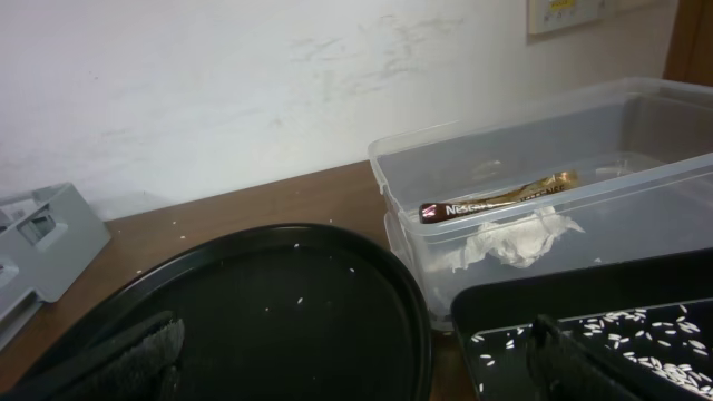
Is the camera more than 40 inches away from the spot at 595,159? no
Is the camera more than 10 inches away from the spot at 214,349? yes
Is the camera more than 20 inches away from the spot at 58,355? no
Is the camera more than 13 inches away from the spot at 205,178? yes
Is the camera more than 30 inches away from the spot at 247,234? no
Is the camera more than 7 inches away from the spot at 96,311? yes
